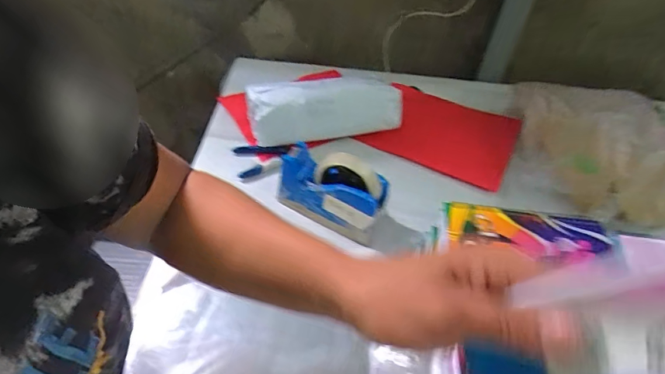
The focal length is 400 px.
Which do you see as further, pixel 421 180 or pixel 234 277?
pixel 421 180

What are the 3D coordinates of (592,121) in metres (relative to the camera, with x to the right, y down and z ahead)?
(0.422, -0.106, 0.655)

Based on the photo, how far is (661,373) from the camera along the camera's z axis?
15.0cm

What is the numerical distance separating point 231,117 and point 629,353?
681 millimetres

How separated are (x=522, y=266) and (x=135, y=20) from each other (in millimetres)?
1066

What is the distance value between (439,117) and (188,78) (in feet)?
2.207

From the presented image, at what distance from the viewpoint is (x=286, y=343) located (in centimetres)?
46.2

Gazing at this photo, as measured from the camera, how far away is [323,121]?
0.682 meters

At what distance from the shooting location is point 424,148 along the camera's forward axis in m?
0.888

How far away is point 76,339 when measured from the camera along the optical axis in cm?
22.4

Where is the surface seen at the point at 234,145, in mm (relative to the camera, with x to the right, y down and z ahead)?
(-166, -71, 686)

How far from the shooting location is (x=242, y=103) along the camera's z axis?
0.749 m

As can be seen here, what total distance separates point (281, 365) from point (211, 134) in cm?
41.6

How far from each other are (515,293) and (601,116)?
0.604 metres

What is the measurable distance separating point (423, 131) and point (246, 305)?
56.2 centimetres

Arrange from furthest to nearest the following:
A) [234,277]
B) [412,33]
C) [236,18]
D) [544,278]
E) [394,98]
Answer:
[236,18] > [412,33] > [394,98] > [234,277] > [544,278]

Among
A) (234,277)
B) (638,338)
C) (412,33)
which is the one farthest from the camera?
(412,33)

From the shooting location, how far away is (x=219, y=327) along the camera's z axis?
0.467 meters

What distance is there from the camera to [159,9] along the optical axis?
95.5cm

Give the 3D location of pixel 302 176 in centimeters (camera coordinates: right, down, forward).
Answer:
(-4.2, -1.5, 57.8)

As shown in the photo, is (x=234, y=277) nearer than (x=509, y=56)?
Yes

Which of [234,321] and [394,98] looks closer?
[234,321]

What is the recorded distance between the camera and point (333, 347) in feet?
1.519
